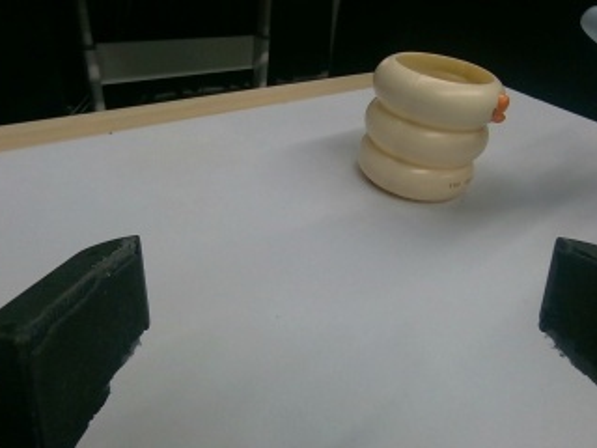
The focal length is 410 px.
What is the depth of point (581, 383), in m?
0.218
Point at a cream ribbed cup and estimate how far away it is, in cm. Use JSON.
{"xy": [430, 126], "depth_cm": 29.9}
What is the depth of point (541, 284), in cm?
28.1
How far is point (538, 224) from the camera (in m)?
0.343
